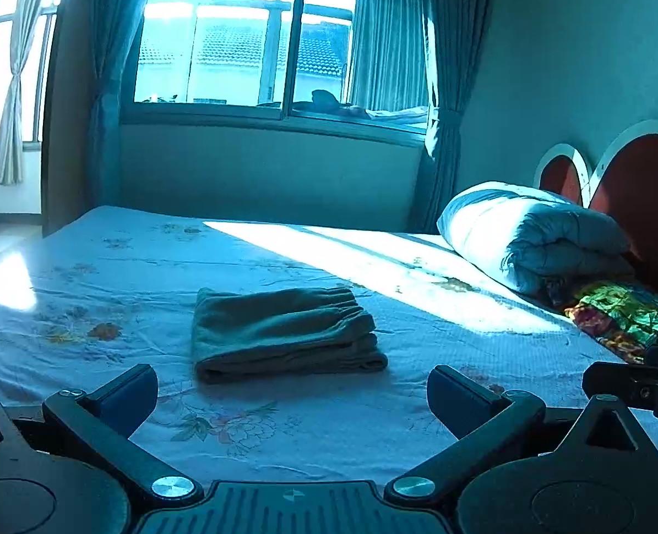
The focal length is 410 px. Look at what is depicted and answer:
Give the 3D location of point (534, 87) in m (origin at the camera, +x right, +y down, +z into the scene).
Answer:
(1.023, -0.872, 1.707)

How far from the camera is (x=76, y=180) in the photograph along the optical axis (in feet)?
5.527

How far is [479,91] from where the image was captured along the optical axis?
1.914 meters

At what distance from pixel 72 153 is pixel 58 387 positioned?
5.467ft

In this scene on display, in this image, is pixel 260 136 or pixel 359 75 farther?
pixel 359 75

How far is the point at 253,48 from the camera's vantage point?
6.319ft

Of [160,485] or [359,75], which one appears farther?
[359,75]

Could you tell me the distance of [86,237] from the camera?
1058mm

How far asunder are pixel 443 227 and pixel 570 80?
3.089 ft

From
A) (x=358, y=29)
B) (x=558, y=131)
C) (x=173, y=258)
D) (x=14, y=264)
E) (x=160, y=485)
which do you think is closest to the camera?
(x=160, y=485)

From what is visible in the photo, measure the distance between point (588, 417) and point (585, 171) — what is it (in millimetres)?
1682

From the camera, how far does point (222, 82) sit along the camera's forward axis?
195.3 cm

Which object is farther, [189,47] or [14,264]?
[189,47]

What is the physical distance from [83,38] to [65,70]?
7.41 inches

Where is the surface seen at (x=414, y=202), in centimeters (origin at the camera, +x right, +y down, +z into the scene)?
(45.1, -33.8, 211.1)

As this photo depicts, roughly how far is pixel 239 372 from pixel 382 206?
1.664 meters

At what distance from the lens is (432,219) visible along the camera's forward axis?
6.684ft

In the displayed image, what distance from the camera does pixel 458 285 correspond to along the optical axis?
106.8 cm

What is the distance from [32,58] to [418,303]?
3820 mm

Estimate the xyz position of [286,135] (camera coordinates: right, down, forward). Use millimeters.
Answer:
(-197, -632, 1905)

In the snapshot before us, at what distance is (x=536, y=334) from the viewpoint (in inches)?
32.40

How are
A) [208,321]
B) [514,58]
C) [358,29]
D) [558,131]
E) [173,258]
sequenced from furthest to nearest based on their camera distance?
[358,29] → [514,58] → [558,131] → [173,258] → [208,321]

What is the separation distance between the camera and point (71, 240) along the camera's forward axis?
0.998m
